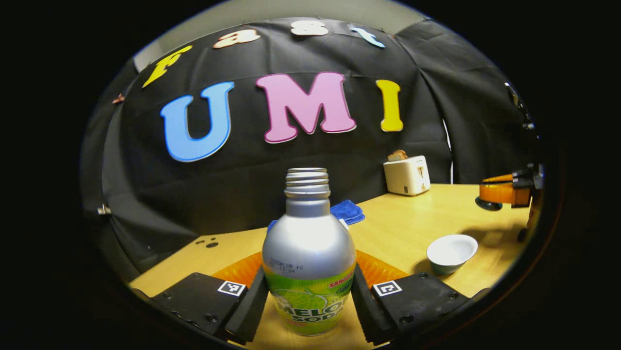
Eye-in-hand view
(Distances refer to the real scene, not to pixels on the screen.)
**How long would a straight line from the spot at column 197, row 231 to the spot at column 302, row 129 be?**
around 61.5 cm

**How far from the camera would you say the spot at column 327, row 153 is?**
around 54.6 cm

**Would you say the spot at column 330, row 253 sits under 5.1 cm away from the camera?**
no

